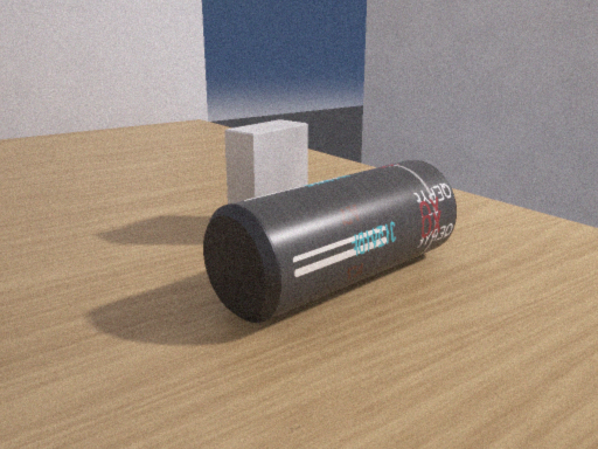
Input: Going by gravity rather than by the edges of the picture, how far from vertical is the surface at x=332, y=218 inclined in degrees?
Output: 42
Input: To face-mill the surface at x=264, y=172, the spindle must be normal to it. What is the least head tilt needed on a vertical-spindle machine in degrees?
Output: 90
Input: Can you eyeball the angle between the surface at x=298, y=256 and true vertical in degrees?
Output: 18
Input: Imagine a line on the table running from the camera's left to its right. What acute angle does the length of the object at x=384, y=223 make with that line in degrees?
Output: 42
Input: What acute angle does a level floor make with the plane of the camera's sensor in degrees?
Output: 71
